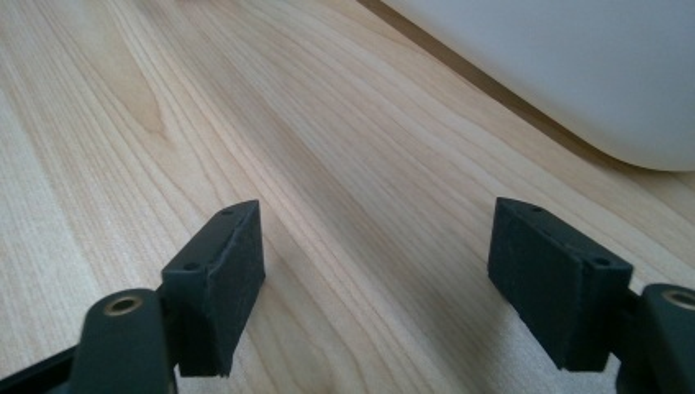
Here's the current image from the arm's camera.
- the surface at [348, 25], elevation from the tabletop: 0.00 m.
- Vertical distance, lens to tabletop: 0.10 m.
